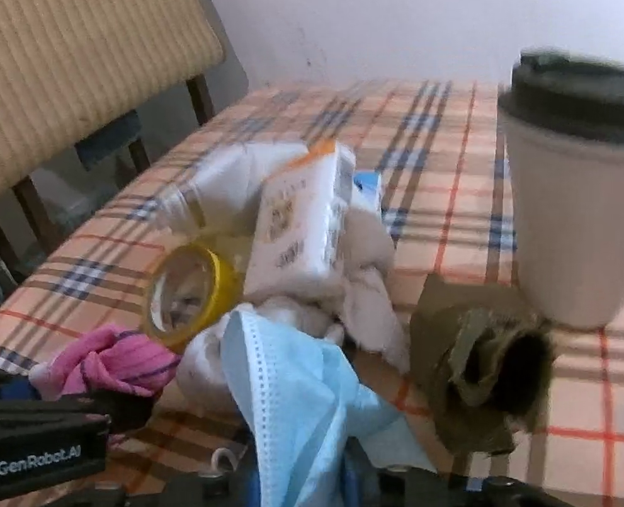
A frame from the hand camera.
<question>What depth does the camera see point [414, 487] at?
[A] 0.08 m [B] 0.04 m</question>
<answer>A</answer>
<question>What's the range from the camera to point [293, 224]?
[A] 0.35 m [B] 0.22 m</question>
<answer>B</answer>
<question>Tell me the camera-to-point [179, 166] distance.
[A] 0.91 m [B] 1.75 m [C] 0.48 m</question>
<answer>C</answer>
